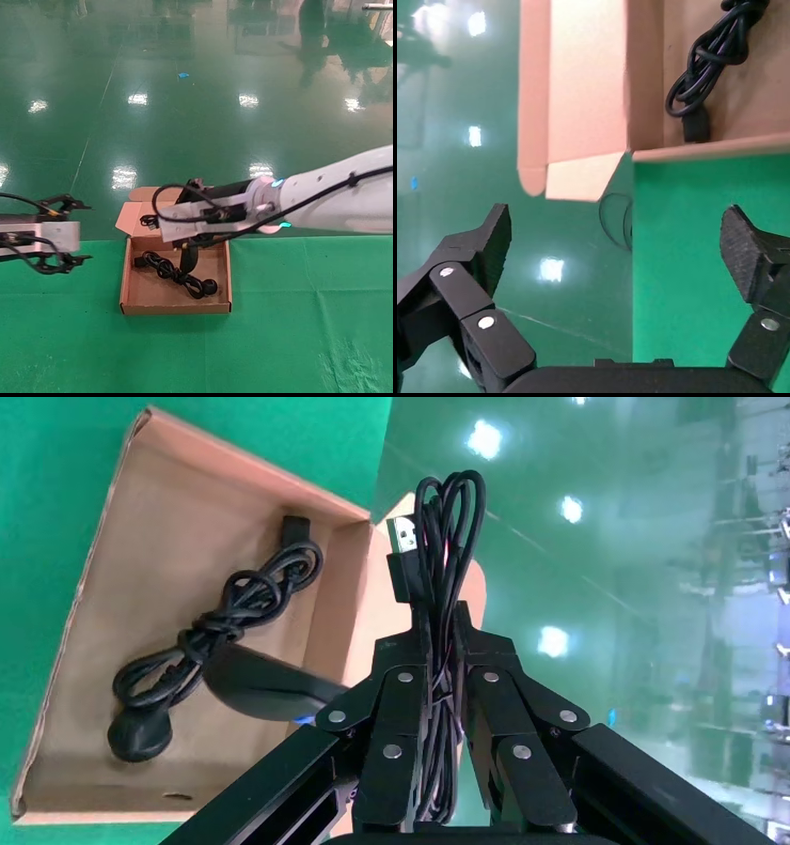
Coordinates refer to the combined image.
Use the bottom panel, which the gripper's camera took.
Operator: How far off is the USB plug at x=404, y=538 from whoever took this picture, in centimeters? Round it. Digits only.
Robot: 15
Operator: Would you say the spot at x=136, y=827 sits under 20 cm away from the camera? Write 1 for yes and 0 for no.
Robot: 0
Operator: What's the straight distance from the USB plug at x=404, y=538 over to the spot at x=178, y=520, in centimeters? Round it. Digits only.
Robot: 24
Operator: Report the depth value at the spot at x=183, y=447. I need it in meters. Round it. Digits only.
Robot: 0.31
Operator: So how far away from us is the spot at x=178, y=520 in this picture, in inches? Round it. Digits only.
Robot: 13
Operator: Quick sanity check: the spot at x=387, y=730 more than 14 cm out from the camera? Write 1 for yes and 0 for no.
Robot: 0
